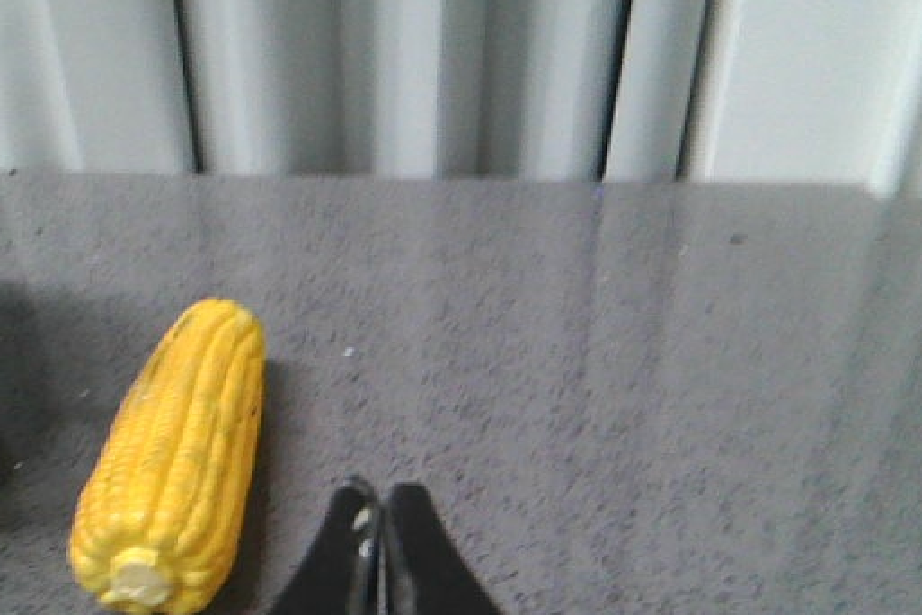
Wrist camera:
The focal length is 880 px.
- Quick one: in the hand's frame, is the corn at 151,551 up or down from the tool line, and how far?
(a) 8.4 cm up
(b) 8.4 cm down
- b
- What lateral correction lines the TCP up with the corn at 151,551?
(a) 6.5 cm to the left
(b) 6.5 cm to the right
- a
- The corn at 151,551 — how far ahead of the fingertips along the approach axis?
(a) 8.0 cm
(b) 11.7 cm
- b
